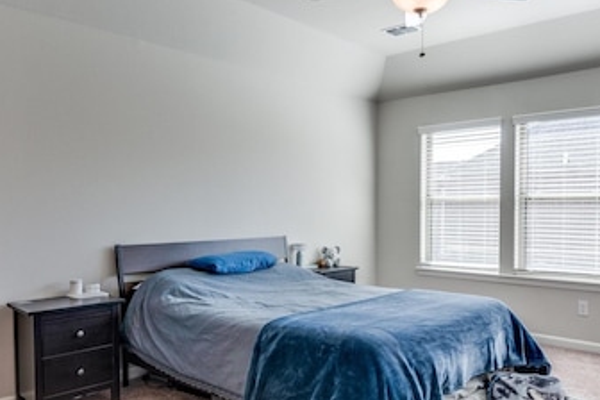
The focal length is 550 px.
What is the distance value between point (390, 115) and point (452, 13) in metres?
1.96

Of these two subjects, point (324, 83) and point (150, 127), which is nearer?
point (150, 127)

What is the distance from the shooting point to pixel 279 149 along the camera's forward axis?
5.23 m

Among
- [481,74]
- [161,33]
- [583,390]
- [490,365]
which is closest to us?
[490,365]

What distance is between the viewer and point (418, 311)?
9.91ft

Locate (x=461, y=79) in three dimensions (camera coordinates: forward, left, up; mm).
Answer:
(5350, -1621, 1195)

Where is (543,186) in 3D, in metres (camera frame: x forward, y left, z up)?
(4.91, -2.28, 0.12)

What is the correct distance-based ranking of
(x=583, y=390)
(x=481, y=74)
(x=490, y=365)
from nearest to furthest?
(x=490, y=365) → (x=583, y=390) → (x=481, y=74)

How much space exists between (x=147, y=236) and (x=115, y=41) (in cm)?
143

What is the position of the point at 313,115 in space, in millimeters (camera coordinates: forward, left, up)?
(5541, -154, 845)

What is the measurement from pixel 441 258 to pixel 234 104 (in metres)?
2.67

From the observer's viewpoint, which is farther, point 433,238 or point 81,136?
point 433,238

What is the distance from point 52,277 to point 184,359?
116cm

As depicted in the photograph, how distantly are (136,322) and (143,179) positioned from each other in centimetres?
109

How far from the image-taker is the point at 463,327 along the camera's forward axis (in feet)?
9.43

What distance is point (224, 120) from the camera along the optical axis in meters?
4.80

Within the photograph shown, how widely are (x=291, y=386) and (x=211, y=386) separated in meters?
0.73

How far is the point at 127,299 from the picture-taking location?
4035mm

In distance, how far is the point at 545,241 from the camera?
4897 mm

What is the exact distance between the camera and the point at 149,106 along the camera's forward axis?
4.32 m

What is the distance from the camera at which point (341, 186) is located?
19.1 feet

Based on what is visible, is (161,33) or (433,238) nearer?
(161,33)

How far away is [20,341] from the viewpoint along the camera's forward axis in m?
3.58
